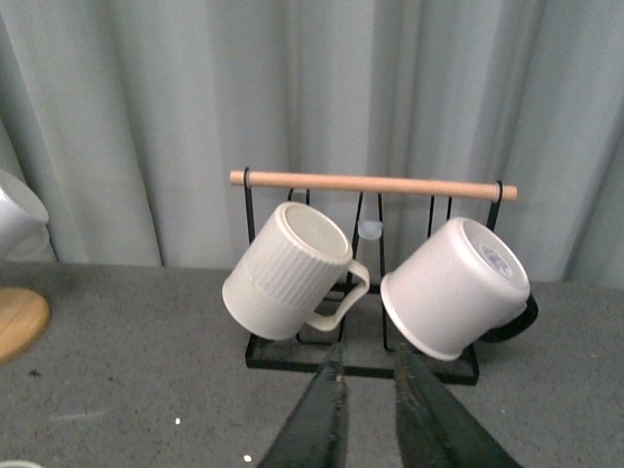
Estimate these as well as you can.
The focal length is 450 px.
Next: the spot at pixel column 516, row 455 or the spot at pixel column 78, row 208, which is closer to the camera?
The spot at pixel column 516, row 455
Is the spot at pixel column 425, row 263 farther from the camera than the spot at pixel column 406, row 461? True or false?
True
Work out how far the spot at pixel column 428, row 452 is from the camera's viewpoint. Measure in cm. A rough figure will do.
7 centimeters
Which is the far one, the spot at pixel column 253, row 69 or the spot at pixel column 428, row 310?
The spot at pixel column 253, row 69
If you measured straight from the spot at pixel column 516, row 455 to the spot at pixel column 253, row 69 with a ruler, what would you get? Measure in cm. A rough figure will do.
43 centimeters
